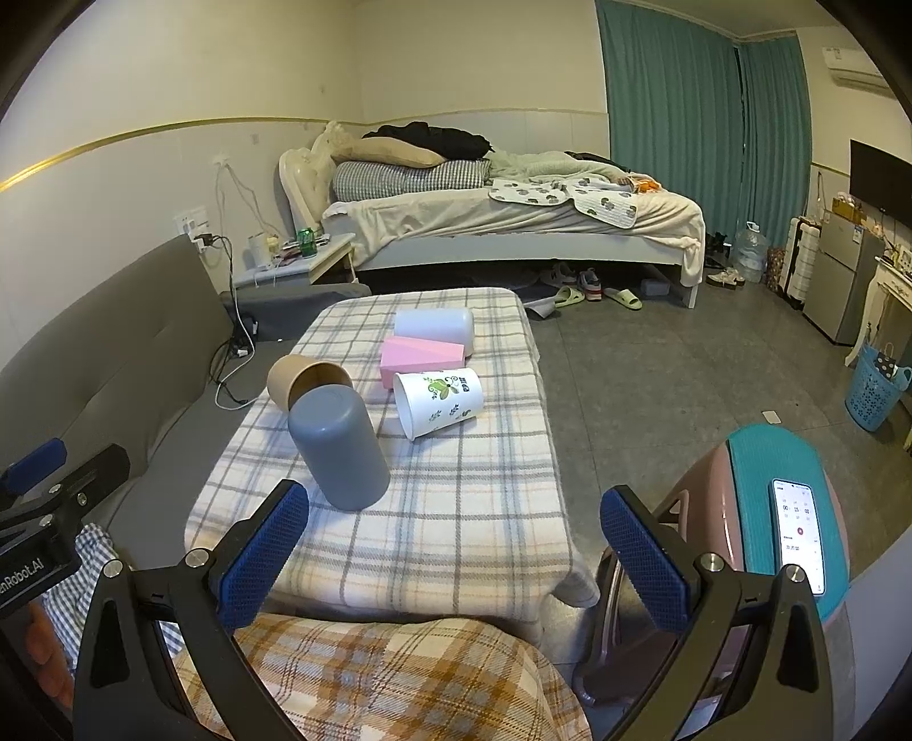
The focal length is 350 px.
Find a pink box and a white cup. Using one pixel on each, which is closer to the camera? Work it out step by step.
Pink box: pixel (403, 353), depth ≈ 41.4 cm
White cup: pixel (432, 399), depth ≈ 34.3 cm
Compare the depths: 34.3 < 41.4
Closer: white cup
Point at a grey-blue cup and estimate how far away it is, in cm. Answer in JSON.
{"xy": [330, 428], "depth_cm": 25.8}
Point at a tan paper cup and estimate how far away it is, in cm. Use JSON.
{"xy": [292, 377], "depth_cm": 34.8}
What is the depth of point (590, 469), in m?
0.923
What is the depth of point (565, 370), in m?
1.293
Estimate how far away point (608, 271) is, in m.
1.856
